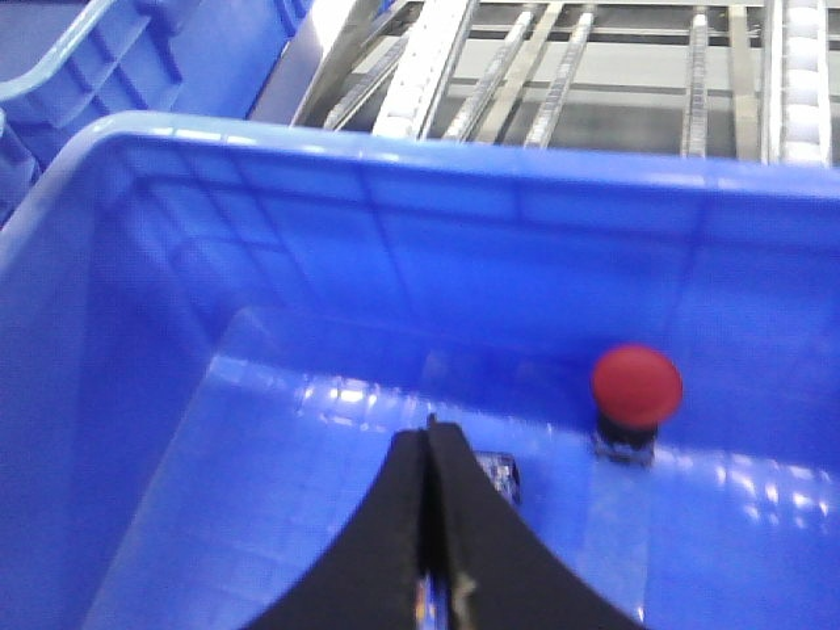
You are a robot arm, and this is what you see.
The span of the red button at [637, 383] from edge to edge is 4 cm.
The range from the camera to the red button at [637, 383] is 29 cm.
